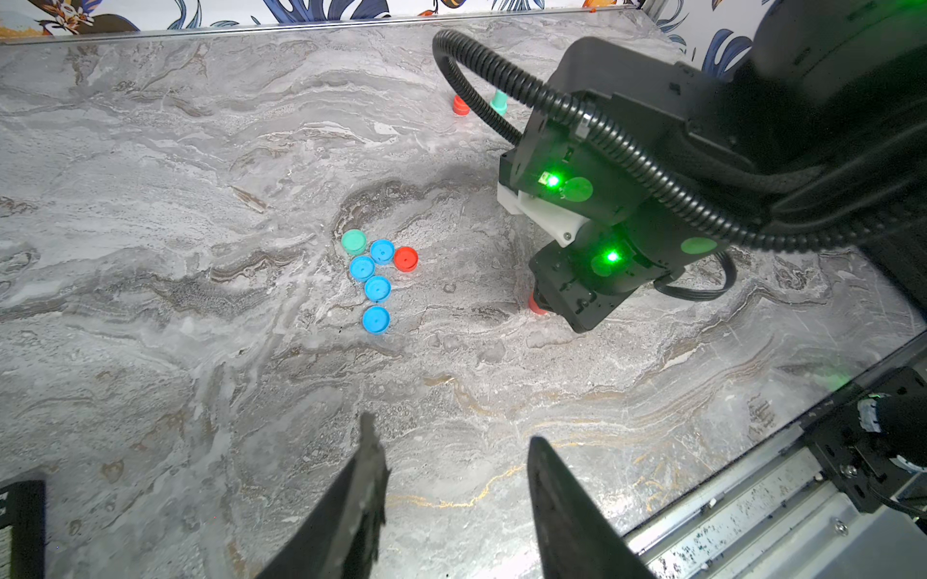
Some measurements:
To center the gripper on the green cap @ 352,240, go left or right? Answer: Relative to my fingers, the green cap @ 352,240 is on my left.
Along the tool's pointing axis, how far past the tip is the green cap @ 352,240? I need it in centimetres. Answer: Ignoring sideways offset, the green cap @ 352,240 is ahead of the fingertips along the gripper's axis by 26.8 centimetres.
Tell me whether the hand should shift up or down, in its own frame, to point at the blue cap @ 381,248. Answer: For pointing at the blue cap @ 381,248, the required vertical shift in the gripper frame is down.
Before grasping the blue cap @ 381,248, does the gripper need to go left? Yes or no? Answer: yes
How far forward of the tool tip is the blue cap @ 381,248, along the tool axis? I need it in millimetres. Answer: In the gripper's forward direction, the gap from the tips to the blue cap @ 381,248 measures 264 millimetres.
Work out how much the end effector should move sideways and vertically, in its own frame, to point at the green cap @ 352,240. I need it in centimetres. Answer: To line the gripper up with the green cap @ 352,240 in its own frame, it should move 11.3 centimetres to the left and 4.2 centimetres down.
